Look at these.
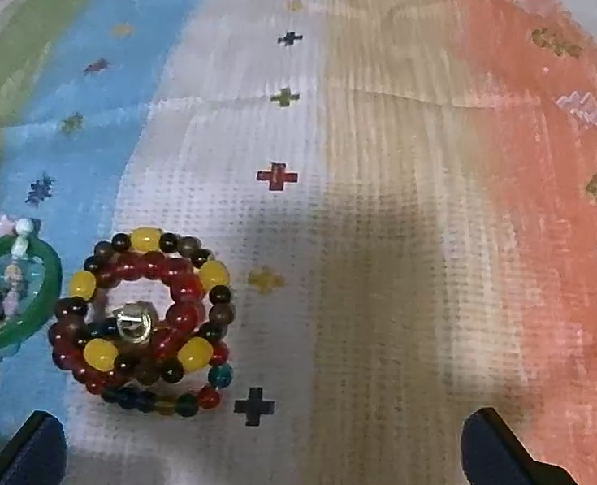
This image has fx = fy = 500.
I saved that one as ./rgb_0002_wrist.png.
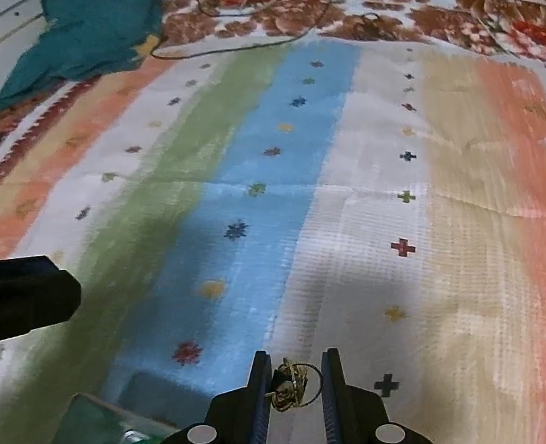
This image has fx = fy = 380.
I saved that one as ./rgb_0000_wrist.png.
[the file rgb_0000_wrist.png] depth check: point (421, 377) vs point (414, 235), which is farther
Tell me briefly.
point (414, 235)

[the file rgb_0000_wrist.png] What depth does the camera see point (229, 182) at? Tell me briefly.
The depth is 15.1 in.

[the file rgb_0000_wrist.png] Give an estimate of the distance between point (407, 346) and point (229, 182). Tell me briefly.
About 9.4 in apart.

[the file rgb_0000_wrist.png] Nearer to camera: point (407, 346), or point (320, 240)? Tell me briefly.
Point (407, 346), I think.

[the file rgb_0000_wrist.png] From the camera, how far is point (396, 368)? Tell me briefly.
About 8.8 in.

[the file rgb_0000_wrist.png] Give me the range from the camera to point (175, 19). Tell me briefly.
Around 32.5 in.

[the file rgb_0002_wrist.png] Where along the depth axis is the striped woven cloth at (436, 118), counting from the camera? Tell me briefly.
The depth is 10.6 in.

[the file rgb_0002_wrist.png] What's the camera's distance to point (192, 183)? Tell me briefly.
The camera is 10.0 in from point (192, 183).

